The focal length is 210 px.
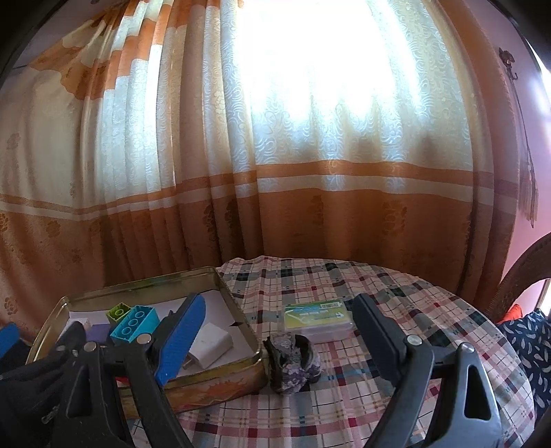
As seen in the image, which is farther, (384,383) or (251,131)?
(251,131)

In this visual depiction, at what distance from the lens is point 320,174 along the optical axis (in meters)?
0.459

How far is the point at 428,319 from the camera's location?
19.6 centimetres

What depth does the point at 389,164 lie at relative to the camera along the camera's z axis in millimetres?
368

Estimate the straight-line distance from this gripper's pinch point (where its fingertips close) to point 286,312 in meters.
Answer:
0.123

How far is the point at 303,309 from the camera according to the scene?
0.243m

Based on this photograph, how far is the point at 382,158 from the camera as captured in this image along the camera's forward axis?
1.253 ft

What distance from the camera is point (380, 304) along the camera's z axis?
25.7 cm

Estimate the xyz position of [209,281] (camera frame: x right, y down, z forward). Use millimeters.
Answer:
(-107, 68, 315)

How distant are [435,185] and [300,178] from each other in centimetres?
34.2

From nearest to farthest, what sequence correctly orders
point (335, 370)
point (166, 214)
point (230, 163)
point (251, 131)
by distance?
1. point (335, 370)
2. point (251, 131)
3. point (230, 163)
4. point (166, 214)

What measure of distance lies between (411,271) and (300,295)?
12.43 inches

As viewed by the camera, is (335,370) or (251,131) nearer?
(335,370)

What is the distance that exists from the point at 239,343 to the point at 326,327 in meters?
0.098

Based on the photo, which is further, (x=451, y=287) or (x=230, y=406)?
(x=451, y=287)

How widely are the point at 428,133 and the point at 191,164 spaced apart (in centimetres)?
62.4

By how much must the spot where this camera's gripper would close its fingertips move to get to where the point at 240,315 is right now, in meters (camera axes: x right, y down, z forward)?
(-0.042, 0.046, 0.084)

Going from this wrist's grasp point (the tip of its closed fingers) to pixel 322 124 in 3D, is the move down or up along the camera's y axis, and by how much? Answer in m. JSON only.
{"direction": "up", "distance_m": 0.274}

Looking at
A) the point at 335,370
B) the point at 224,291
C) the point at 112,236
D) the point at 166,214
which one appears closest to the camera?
the point at 335,370

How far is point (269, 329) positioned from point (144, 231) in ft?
2.487

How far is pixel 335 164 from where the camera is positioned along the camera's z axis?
1.324ft

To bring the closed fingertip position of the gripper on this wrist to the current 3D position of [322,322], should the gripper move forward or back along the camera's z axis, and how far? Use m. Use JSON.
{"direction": "forward", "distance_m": 0.086}

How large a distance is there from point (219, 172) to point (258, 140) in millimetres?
160

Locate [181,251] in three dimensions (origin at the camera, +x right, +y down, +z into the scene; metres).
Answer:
(-0.333, 0.048, 0.676)

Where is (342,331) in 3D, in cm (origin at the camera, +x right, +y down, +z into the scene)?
(7.1, 10.3, 21.0)

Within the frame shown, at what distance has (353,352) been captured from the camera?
193 millimetres

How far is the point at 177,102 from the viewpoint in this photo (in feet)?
1.709
